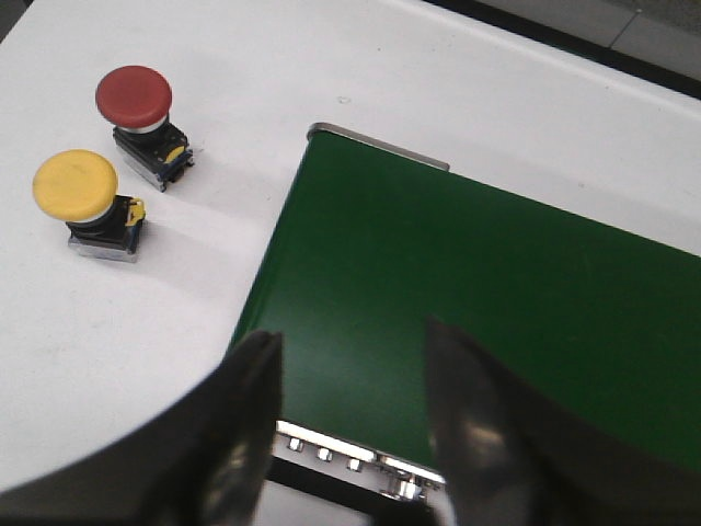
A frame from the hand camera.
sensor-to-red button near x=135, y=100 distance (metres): 0.285
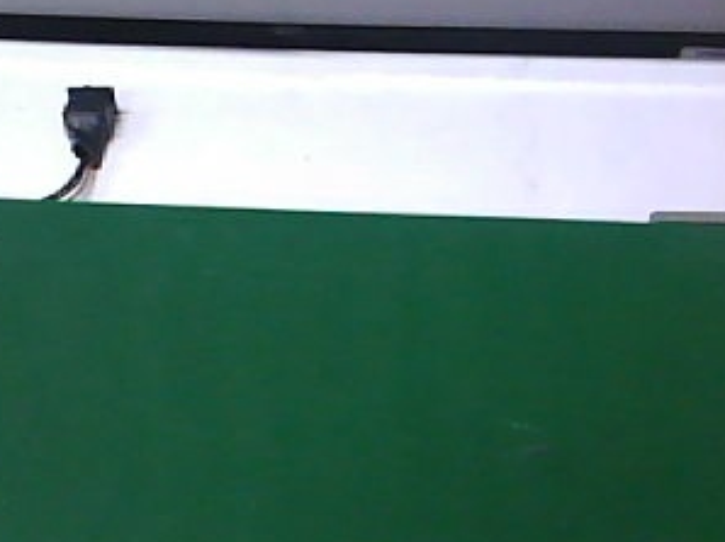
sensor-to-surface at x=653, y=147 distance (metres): 0.506
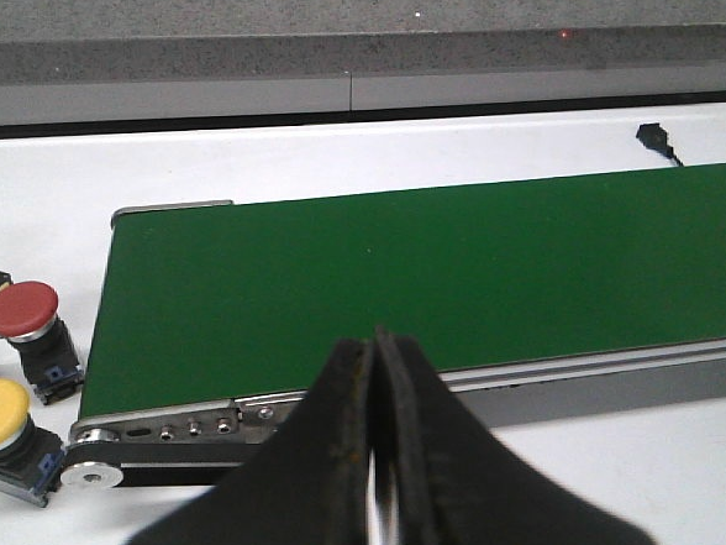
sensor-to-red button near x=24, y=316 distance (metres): 0.344
